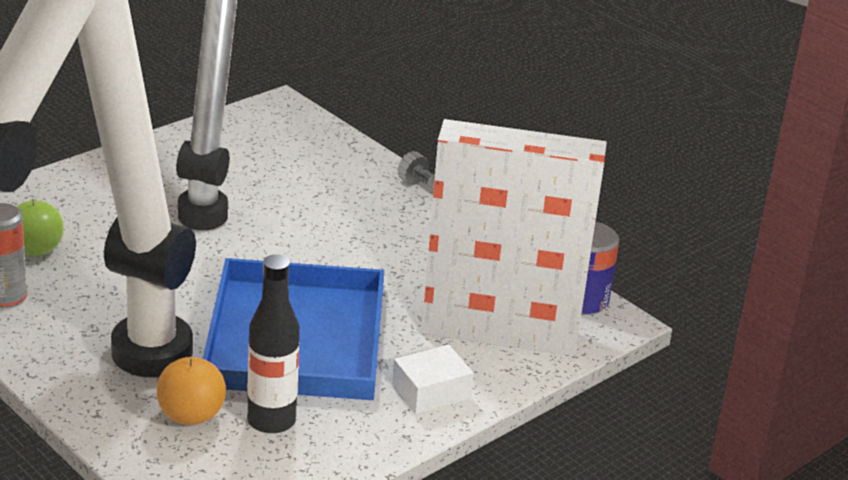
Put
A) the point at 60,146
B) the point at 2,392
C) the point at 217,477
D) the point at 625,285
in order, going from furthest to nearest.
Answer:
1. the point at 60,146
2. the point at 625,285
3. the point at 2,392
4. the point at 217,477

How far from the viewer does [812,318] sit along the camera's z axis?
304.2 centimetres

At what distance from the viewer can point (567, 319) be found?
219.4 centimetres

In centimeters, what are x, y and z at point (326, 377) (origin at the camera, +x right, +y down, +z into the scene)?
(-12.1, 17.1, 209.8)

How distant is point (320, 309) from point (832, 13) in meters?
1.023

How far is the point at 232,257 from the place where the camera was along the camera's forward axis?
2.361m

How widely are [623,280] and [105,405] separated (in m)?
1.950

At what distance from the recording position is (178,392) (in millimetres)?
2005

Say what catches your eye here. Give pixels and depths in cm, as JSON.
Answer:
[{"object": "box", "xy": [432, 379], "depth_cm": 209.2}, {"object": "tray", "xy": [325, 320], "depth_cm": 224.6}]

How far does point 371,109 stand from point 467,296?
7.423ft

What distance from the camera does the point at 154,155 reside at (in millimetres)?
1951

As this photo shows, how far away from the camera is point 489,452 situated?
3.288m

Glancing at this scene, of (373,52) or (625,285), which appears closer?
(625,285)

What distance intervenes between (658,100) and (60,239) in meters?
2.548

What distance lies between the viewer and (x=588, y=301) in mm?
2288

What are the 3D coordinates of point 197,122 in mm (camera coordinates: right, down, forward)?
(-315, -164, 2354)

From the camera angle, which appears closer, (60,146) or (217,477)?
(217,477)

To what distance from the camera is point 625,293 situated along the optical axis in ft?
12.412
